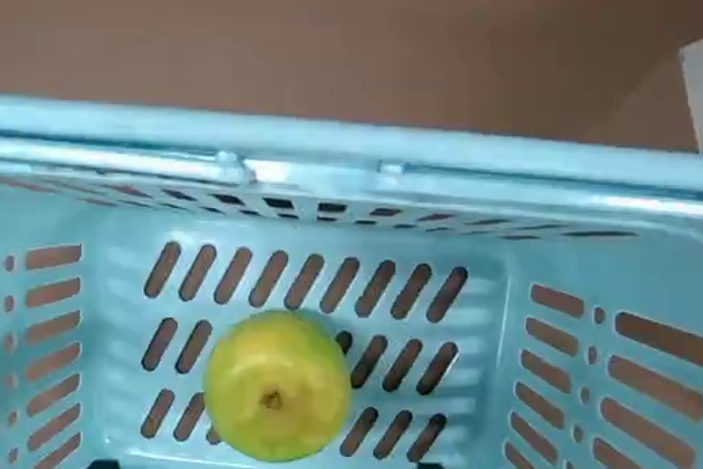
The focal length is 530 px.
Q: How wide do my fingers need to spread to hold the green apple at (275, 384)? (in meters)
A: 0.077
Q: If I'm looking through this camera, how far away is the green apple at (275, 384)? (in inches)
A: 10.5
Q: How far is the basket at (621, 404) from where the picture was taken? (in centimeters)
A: 22.0
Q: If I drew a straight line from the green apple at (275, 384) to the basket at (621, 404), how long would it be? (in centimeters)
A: 15.5
